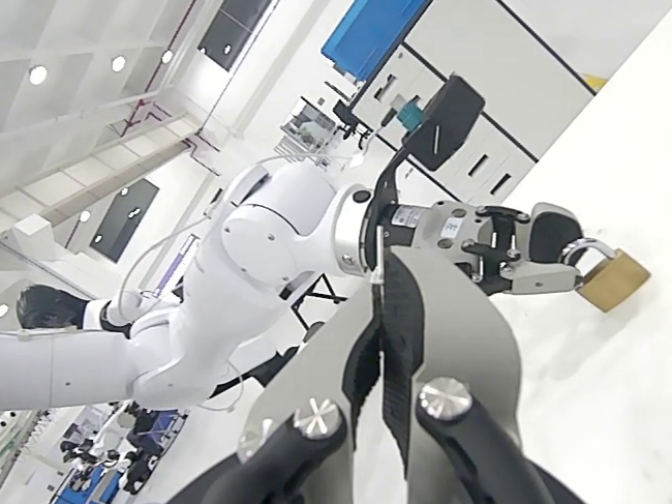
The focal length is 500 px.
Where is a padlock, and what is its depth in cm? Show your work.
Location: (620, 274)
Edges: (578, 292), (620, 250)
Apparent span = √((620 - 578)² + (292 - 250)²) = 59 px
Actual span ≈ 4.2 cm
Depth = focal length × actual span / apparent span = 500 × 4.2 / 59 = 35.6 cm
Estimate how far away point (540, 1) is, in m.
4.075
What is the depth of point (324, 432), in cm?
8.0
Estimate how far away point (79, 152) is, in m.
6.150
